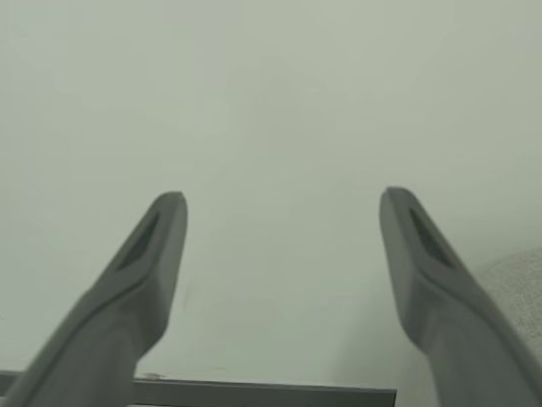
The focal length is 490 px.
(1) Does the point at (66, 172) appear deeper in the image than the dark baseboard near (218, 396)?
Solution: No.
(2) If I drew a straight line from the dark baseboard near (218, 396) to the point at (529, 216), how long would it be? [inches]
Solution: Approx. 15.4 inches.
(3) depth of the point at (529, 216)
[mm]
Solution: Approx. 402 millimetres.
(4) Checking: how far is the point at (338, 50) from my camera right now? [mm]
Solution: Approx. 343 millimetres.
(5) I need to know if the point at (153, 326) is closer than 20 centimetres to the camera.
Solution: Yes.
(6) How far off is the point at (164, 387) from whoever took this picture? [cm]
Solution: Approx. 58.2 centimetres.
